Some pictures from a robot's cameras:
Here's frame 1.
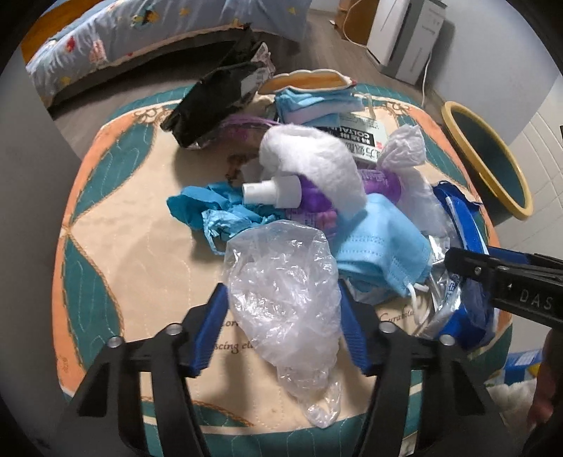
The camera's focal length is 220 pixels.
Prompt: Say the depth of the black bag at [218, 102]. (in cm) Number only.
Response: 14.2

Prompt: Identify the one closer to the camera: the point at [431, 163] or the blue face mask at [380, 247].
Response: blue face mask at [380, 247]

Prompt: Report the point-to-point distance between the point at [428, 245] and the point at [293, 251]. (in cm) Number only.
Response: 10.5

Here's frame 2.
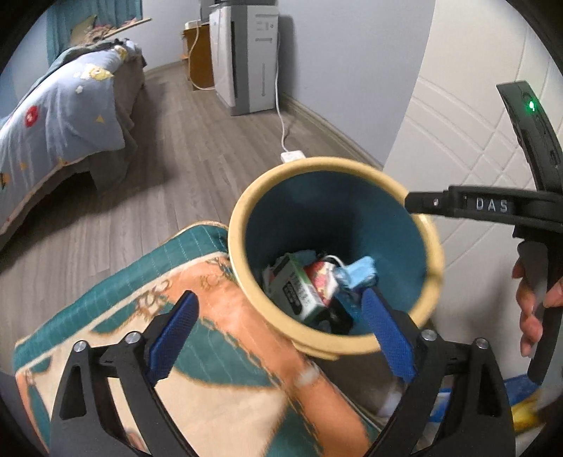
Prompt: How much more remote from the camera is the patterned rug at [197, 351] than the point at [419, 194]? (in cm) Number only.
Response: 2.4

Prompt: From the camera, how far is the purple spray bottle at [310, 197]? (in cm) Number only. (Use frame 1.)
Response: 14.3

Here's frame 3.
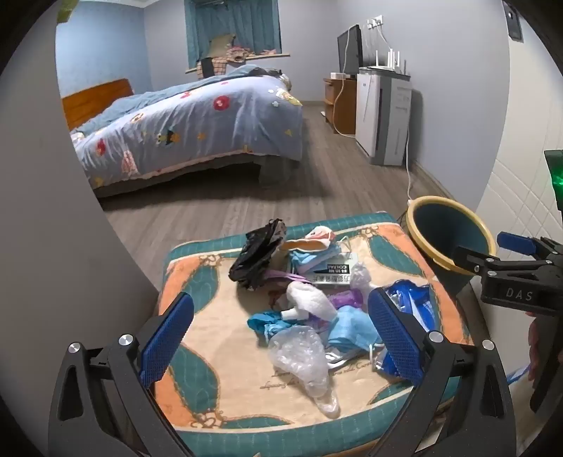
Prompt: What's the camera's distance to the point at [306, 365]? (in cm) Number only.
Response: 22.4

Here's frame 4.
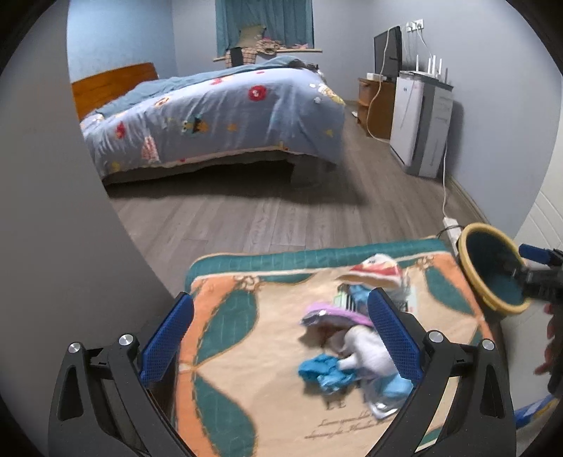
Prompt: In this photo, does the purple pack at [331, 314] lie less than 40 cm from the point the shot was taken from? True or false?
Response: true

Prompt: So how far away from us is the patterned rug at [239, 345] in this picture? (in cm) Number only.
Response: 27.6

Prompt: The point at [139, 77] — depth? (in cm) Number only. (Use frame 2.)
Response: 116.3

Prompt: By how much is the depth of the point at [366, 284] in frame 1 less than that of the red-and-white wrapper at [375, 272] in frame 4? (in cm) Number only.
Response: 15.9

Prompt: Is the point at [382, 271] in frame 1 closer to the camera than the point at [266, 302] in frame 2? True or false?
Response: true

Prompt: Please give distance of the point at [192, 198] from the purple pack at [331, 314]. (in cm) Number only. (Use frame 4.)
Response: 92.8

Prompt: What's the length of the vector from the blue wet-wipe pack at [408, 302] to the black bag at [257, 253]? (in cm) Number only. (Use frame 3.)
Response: 24.5

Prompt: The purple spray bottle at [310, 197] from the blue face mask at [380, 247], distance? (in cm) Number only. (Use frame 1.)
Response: 5.6

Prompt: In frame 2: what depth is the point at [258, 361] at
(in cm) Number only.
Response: 17.1

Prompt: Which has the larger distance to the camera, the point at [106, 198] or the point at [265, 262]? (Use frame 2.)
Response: point at [106, 198]

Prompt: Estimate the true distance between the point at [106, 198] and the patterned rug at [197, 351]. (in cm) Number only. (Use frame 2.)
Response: 74.8

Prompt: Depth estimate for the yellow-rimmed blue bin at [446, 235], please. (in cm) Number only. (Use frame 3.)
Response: 50.3

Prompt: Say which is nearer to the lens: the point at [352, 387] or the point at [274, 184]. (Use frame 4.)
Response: point at [352, 387]

